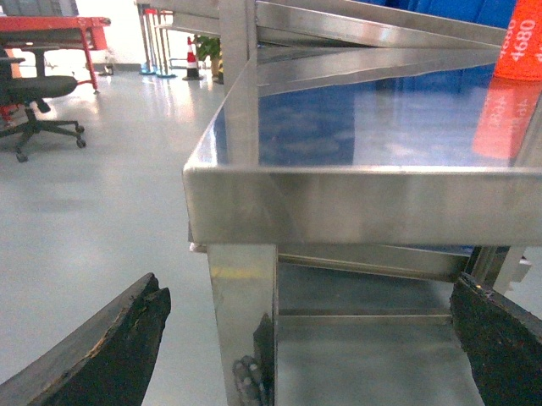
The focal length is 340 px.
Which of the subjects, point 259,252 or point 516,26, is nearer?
point 259,252

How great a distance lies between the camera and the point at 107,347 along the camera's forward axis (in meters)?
0.07

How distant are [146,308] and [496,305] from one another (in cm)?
8.6

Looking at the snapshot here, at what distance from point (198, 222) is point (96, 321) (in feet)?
0.32

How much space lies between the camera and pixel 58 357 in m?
0.07

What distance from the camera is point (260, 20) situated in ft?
2.10

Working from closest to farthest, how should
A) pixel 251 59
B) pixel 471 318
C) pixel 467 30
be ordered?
pixel 471 318 → pixel 251 59 → pixel 467 30

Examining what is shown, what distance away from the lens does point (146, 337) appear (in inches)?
3.37

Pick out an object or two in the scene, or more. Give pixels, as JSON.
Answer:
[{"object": "office chair", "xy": [34, 94]}, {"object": "cone", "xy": [193, 59]}, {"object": "red table", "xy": [51, 25]}]

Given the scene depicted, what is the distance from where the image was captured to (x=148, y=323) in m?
0.09

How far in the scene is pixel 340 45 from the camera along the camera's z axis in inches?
26.78

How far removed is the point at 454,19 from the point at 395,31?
128 mm

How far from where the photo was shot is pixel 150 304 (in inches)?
3.46

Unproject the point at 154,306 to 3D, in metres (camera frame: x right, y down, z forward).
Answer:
(-0.032, 0.025, 0.090)

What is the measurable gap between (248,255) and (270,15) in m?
0.59

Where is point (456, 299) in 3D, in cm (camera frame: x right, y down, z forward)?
(5.2, 2.5, 9.7)

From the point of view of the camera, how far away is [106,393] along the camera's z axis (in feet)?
0.24

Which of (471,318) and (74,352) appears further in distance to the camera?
(471,318)
